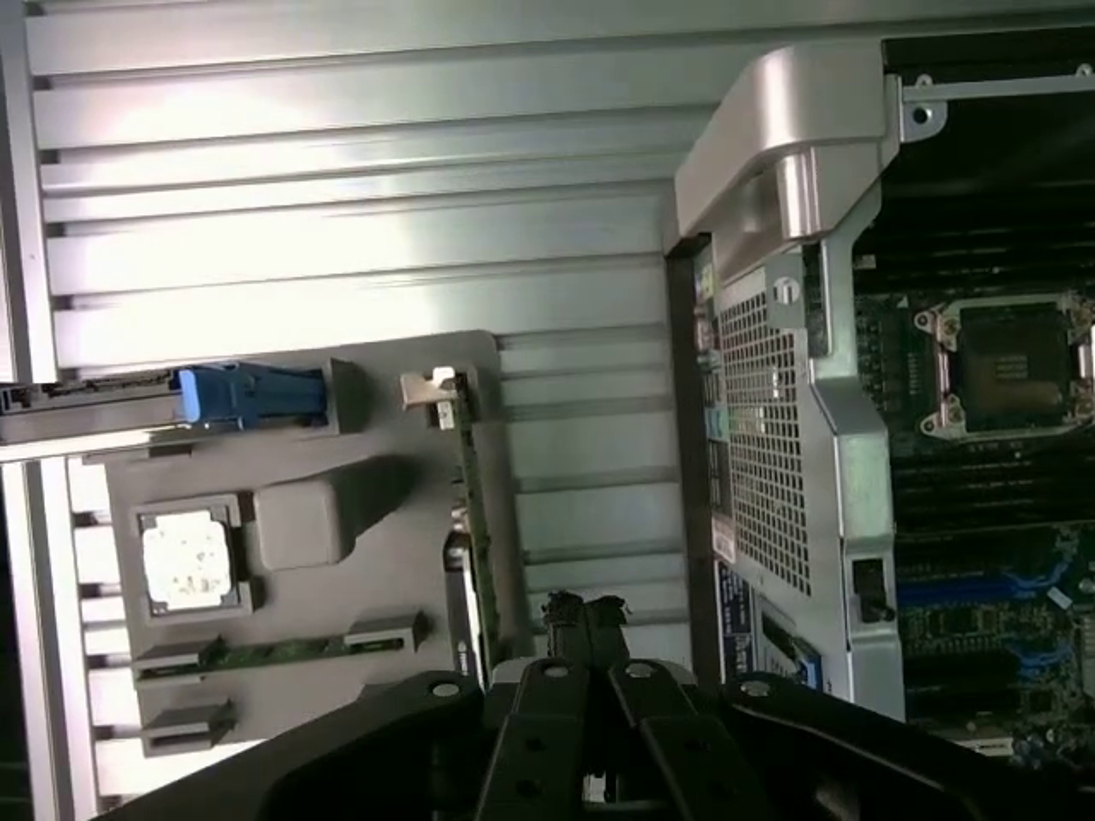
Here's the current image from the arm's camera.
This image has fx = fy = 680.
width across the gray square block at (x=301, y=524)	28 millimeters
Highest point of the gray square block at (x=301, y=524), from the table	146 millimeters
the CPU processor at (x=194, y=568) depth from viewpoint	349 millimeters
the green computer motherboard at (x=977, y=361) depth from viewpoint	355 millimeters
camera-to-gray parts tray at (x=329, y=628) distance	367 millimeters
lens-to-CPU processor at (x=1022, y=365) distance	355 millimeters
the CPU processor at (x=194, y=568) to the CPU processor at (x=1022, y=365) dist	450 millimeters
